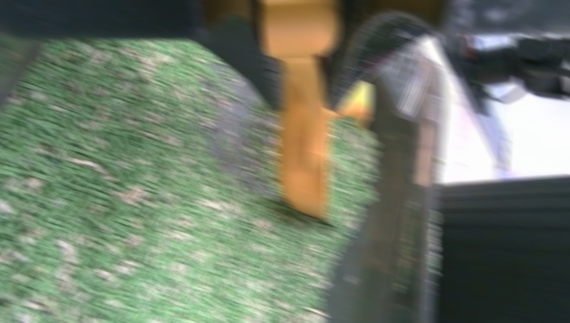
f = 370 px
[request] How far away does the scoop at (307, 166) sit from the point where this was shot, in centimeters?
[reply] 18.0
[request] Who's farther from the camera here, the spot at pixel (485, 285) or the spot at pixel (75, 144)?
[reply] spot at pixel (485, 285)
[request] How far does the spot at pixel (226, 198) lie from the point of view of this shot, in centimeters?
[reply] 20.2
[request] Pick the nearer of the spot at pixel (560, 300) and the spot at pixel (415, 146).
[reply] spot at pixel (560, 300)
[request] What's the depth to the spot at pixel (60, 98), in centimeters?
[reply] 14.0
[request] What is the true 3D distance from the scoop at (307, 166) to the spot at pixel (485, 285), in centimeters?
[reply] 14.8
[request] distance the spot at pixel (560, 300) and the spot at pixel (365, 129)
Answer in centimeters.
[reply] 15.2
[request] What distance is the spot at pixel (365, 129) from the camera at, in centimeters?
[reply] 26.8
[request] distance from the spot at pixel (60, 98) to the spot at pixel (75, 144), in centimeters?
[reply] 1.8
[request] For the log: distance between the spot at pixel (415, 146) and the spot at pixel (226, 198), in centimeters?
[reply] 14.4
